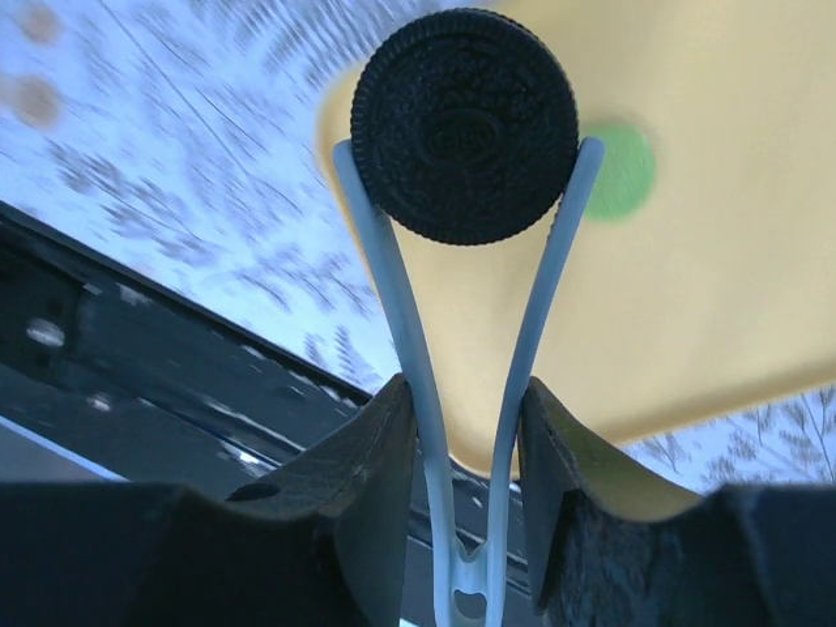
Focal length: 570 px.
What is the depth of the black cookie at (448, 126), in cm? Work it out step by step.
Actual span ≈ 4.2 cm
Endpoints: (352, 126), (578, 126)
Apparent span = 578 − 352 = 226 px
Distance = focal length × actual span / apparent span = 570 × 4.2 / 226 = 10.6 cm
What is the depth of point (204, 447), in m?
0.338
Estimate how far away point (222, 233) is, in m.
0.305
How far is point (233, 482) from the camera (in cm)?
34.0
